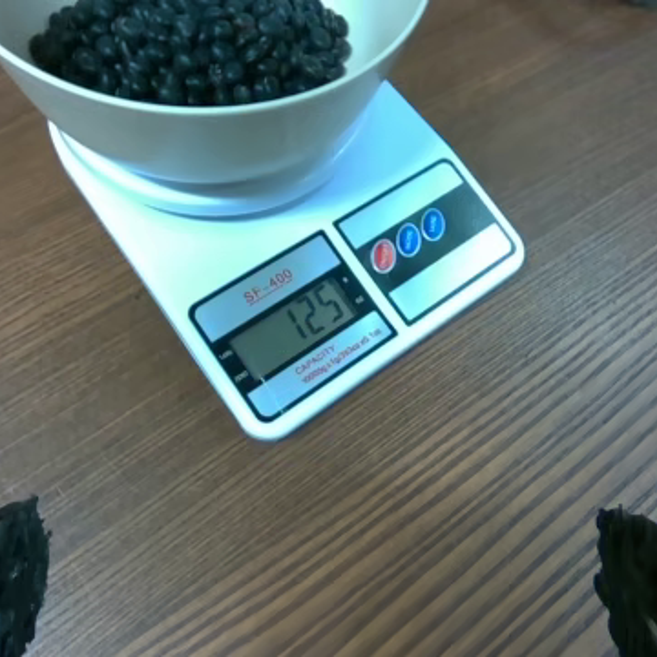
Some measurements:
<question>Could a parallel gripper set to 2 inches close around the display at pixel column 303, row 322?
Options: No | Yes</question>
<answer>Yes</answer>
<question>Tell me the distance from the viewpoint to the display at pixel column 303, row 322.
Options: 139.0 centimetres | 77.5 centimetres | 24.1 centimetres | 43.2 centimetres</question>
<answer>24.1 centimetres</answer>
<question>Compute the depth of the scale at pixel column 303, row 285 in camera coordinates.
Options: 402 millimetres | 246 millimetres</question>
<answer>246 millimetres</answer>
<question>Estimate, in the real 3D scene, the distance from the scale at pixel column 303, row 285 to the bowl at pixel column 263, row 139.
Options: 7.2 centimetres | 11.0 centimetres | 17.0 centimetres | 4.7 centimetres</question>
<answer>7.2 centimetres</answer>
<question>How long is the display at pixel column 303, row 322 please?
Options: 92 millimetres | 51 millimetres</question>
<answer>51 millimetres</answer>
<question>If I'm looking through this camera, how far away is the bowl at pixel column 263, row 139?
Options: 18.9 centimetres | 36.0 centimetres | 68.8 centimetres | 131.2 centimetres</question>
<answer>18.9 centimetres</answer>
